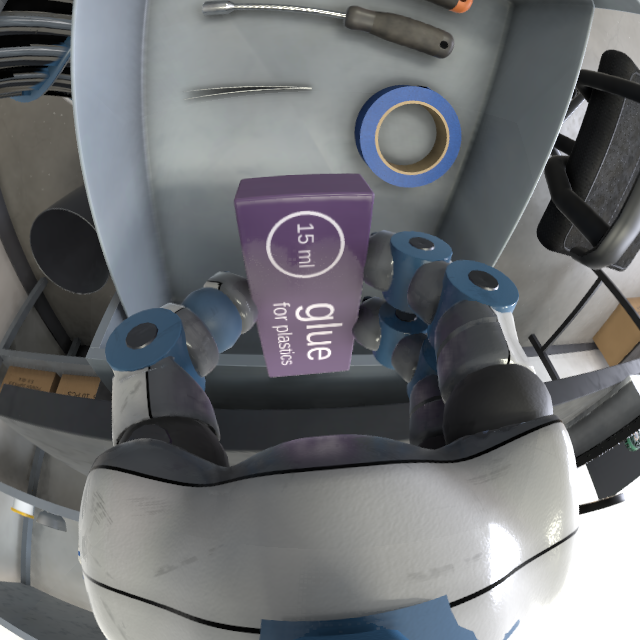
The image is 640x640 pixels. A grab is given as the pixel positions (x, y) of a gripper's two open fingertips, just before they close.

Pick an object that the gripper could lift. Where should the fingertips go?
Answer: [[417, 116], [436, 84]]

